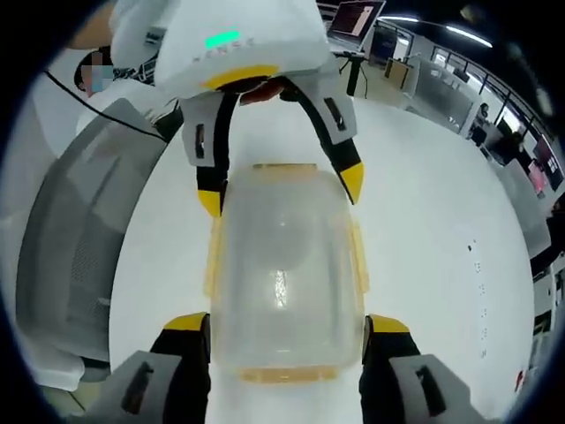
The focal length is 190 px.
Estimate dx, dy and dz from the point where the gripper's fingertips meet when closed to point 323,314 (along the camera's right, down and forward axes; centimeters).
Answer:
(2.3, 2.1, 1.7)

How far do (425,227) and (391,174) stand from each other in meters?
0.110

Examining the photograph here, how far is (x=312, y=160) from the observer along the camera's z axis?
0.285 metres

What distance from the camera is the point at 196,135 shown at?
0.369ft

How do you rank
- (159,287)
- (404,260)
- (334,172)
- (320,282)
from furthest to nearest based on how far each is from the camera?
(334,172) → (404,260) → (159,287) → (320,282)

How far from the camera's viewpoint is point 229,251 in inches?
5.86

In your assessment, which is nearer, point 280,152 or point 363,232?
point 363,232

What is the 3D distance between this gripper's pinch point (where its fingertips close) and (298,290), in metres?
0.023

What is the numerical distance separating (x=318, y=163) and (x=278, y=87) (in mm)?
176

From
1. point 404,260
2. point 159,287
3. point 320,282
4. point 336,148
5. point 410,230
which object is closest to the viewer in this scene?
point 336,148

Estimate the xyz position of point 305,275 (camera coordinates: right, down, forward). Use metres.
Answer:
(0.018, 0.043, 0.154)

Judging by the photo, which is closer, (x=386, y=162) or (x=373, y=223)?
(x=373, y=223)

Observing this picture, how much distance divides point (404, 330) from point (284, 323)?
0.097m

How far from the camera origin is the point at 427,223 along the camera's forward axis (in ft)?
0.759

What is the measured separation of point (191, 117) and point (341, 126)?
0.345 ft

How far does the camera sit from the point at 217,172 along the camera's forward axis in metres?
0.135

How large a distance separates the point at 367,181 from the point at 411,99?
1117 millimetres

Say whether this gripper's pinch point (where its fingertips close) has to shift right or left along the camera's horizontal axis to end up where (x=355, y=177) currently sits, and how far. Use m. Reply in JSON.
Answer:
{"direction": "right", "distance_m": 0.047}

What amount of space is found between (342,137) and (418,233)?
0.204 m

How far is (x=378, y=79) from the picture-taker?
2927 mm

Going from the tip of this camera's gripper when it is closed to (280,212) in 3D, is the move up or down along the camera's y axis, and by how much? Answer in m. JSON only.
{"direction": "up", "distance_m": 0.067}

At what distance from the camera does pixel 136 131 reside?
0.249 metres

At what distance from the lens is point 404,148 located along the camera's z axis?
0.324 metres

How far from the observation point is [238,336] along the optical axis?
13.4cm

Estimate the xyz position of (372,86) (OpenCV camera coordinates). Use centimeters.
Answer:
(170.6, -266.4, 250.5)

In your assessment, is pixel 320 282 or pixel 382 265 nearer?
pixel 320 282

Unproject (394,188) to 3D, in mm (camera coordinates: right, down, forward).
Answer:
(181, -60, 262)
